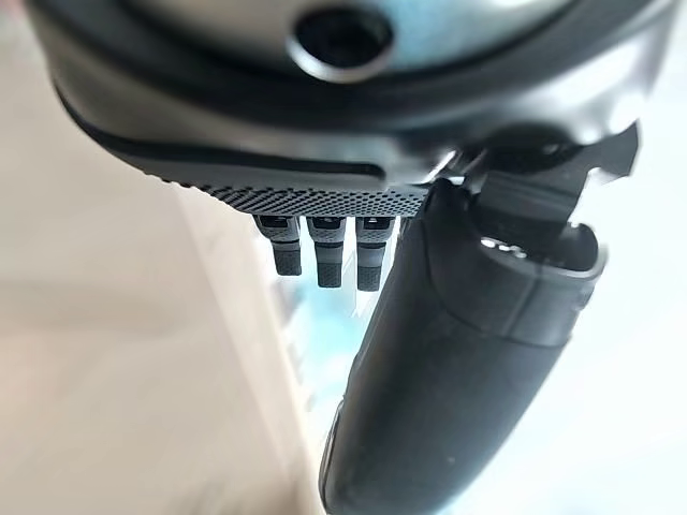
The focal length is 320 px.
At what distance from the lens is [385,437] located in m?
0.076

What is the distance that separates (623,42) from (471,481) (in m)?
0.088

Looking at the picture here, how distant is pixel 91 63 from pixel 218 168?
2.2cm

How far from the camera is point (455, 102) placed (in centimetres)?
4.7

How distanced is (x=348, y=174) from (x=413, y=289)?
0.082 ft

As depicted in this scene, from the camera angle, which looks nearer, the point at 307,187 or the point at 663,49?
the point at 663,49

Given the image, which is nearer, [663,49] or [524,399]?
[663,49]

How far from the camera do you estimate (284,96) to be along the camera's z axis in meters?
0.047

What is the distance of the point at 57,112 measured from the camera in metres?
0.168

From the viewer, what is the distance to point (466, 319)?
0.188 ft

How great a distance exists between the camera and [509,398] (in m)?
0.063

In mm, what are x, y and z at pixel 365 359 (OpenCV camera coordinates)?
(1, 21, 78)

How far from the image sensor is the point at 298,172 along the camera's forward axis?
6.1 centimetres

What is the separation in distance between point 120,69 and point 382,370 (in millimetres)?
68

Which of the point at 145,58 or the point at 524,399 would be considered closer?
the point at 145,58

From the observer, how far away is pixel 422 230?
62 millimetres

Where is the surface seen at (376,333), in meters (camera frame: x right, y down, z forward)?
(0.004, 0.014, 0.074)

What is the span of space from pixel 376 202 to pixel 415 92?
40 millimetres

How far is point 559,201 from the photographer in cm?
5.3

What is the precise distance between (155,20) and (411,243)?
49 millimetres

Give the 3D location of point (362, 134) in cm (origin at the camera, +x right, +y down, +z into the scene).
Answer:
(0.0, -2.1, 5.1)
